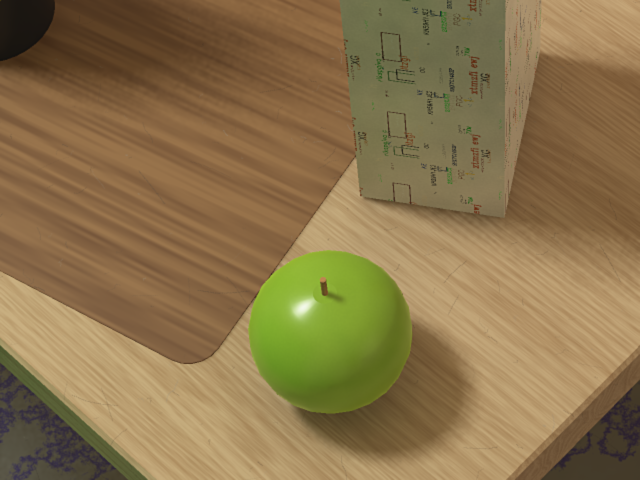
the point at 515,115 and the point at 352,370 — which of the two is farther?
the point at 515,115

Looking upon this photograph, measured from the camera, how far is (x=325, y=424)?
32.22 inches

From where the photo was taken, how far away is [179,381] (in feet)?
2.736

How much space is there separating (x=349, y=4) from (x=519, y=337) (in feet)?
0.538

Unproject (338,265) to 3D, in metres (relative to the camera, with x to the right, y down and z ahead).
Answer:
(0.007, 0.010, 0.790)

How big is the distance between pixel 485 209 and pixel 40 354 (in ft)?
0.651

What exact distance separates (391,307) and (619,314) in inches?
4.24

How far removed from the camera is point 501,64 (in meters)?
0.772

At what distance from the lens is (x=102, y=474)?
4.909 ft

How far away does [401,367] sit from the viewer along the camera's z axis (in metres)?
0.797

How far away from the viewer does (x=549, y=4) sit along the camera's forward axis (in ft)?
3.034

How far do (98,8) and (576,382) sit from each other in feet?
0.963

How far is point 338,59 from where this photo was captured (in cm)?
91.6

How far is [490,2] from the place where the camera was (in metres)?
0.742

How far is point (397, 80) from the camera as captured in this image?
0.796m

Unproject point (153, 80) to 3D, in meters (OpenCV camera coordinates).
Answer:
(-0.076, -0.073, 0.918)

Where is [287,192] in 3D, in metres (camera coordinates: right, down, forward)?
(-0.014, -0.021, 0.879)

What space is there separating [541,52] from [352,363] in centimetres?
20.8

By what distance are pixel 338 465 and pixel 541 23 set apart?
0.239 metres

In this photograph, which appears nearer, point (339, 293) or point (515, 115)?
point (339, 293)
